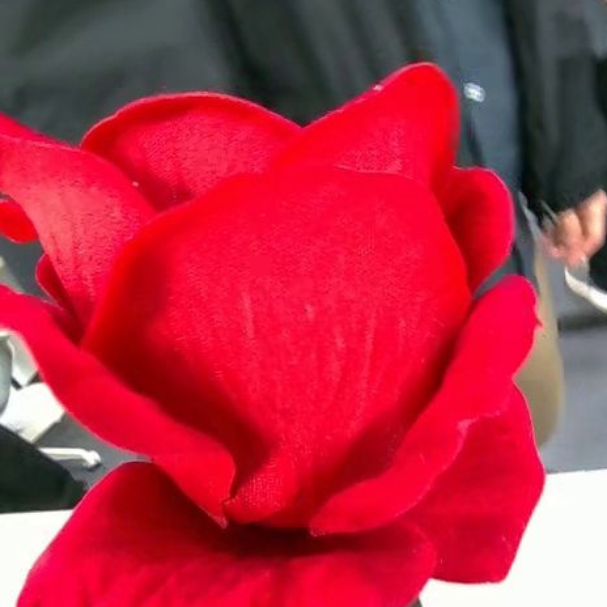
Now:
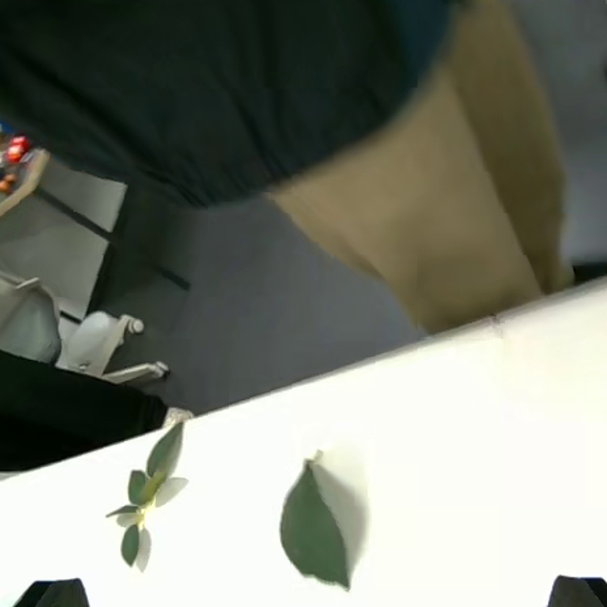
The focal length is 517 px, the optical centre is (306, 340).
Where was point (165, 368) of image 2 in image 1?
[99, 459]
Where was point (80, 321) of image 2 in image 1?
[20, 387]
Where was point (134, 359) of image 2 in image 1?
[65, 441]
